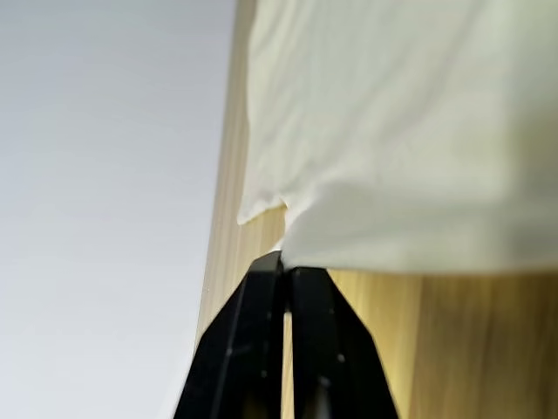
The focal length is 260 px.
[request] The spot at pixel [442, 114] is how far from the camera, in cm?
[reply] I'd estimate 11.3 cm.
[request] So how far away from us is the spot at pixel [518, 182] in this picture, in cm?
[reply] It's about 9.0 cm away.
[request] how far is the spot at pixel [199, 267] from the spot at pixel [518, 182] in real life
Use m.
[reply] About 0.653 m apart.
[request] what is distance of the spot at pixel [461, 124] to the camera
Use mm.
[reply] Looks like 105 mm.
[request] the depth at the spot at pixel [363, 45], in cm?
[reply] That's 17.0 cm.
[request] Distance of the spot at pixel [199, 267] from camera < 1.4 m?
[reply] Yes
